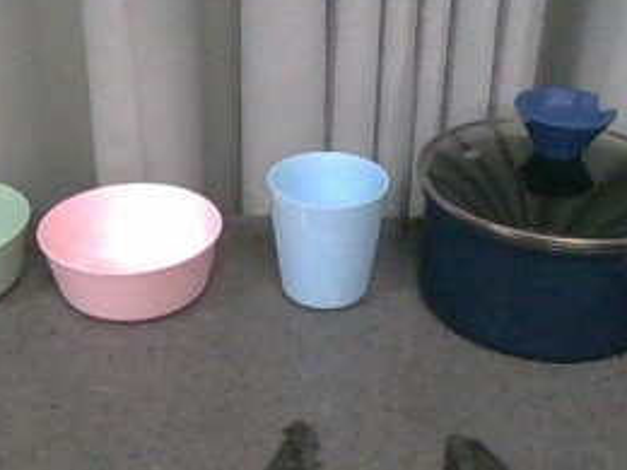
Prompt: Give me the range from the camera to the spot at (563, 80). In mm, please. Reply in plain English.
Response: The z-distance from the camera to the spot at (563, 80) is 709 mm.

Prompt: which one is more distant the spot at (620, 100) or the spot at (572, 345)
Reply in plain English.
Response: Of the two, the spot at (620, 100) and the spot at (572, 345), the farther is the spot at (620, 100).

Prompt: Now find how far the spot at (293, 389) is from the spot at (620, 100). In mm, please. Reply in plain English.
Response: The 3D distance between the spot at (620, 100) and the spot at (293, 389) comes to 326 mm.

Prompt: State how much farther from the camera the spot at (459, 6) is than the spot at (293, 389). In mm, please. Reply in plain English.
Response: The spot at (459, 6) sits deeper in the scene than the spot at (293, 389), by 100 mm.

Prompt: In terms of distance to the camera, which is greater: the spot at (189, 336) or the spot at (225, 68)? Reply in plain English.
Response: Ranking the spot at (189, 336) and the spot at (225, 68) by depth, the farther comes out as the spot at (225, 68).

